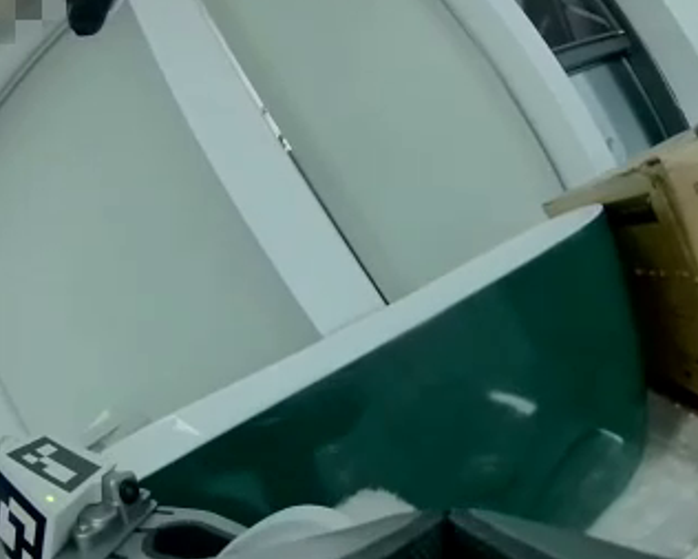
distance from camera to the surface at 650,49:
0.98 m
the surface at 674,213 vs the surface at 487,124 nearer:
The surface at 674,213
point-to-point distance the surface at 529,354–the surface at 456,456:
0.16 m
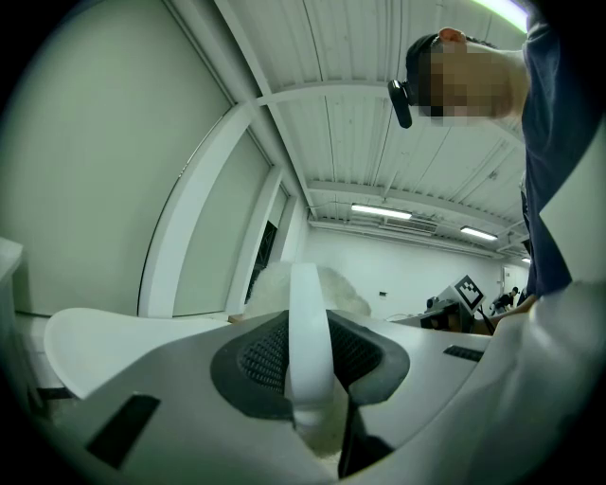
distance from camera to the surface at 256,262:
2.31 m
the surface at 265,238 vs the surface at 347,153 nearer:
The surface at 347,153
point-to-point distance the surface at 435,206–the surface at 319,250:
2.75 m
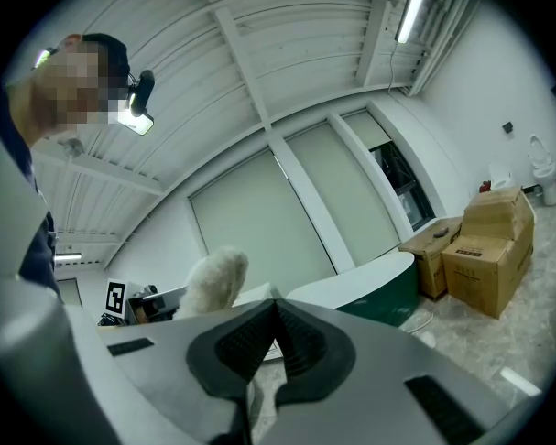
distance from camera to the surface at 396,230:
1.50 m
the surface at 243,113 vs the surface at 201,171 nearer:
The surface at 243,113
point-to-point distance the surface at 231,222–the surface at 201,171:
0.89 m
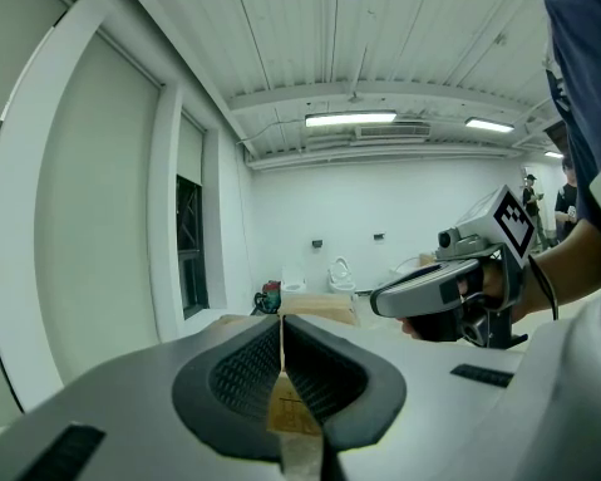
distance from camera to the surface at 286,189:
3.31 m
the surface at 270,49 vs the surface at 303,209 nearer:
The surface at 270,49
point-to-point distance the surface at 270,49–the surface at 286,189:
2.24 m
